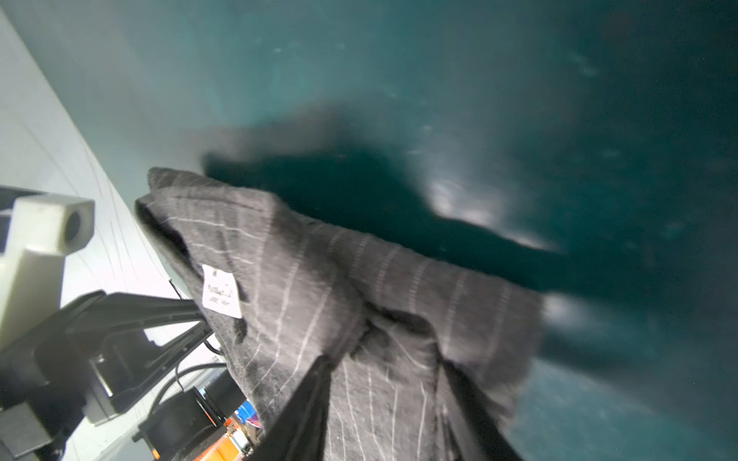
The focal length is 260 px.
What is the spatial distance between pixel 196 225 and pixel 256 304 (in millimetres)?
51

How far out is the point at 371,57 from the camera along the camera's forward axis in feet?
0.234

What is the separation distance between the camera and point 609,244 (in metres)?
0.058

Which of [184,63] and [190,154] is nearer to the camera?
[184,63]

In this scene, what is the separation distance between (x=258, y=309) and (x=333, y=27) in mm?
100

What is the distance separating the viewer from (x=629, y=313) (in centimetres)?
6.2

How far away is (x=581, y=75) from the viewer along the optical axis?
0.159 feet

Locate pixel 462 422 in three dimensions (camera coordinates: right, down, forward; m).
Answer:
(0.021, 0.046, 0.064)

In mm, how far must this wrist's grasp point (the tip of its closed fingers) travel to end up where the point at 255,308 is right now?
56

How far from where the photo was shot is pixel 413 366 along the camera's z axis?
83mm

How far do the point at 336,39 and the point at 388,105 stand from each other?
0.93 inches

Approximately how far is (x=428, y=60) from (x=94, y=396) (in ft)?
0.838

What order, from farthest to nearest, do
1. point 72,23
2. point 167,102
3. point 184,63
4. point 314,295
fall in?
1. point 72,23
2. point 167,102
3. point 184,63
4. point 314,295

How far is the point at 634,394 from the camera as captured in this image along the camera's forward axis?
2.75 inches

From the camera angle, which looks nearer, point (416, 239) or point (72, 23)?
point (416, 239)

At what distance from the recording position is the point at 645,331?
0.202 feet

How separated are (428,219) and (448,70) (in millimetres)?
40

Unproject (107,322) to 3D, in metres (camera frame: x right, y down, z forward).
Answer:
(-0.176, 0.061, 0.169)

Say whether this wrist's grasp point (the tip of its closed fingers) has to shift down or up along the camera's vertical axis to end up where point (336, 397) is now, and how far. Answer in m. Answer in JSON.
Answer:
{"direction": "down", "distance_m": 0.024}

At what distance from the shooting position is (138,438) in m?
0.350

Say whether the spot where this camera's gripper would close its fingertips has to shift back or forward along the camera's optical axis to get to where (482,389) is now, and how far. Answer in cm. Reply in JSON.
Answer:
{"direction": "back", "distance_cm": 2.1}

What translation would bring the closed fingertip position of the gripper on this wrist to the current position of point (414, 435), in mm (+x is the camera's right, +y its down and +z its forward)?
(15, 23, 1)

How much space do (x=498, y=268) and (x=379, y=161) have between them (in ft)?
0.159

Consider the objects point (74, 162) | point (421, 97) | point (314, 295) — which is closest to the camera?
point (421, 97)

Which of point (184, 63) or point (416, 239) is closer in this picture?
point (416, 239)

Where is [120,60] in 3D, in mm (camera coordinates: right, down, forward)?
(-180, -107, 181)

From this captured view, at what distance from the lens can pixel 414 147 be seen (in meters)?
0.076
